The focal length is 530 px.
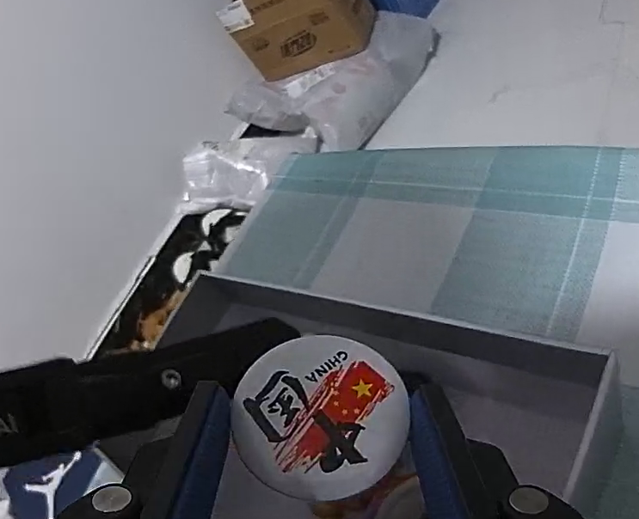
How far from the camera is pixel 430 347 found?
7.07 inches

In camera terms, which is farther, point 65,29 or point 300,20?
point 300,20

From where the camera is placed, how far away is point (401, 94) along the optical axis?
107.6 cm

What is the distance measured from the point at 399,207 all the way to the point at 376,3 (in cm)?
104.4

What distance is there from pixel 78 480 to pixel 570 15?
4.312ft

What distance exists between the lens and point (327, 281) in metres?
0.284

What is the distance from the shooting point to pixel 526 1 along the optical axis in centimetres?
107.8

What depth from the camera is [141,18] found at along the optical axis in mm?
997

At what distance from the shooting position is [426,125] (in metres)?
1.007

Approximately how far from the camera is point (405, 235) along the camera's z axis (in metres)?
0.273

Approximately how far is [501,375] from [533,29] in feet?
3.535

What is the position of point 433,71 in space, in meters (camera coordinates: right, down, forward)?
(0.249, -0.413, 1.098)

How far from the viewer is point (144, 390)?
108 millimetres

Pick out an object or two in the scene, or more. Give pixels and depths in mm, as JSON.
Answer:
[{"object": "round white badge", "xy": [320, 430], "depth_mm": 117}]

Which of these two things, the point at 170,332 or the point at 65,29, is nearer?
the point at 170,332

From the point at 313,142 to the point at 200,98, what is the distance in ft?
0.922

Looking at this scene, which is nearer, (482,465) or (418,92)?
(482,465)

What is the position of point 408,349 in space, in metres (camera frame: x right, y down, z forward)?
(0.033, 0.033, 0.190)
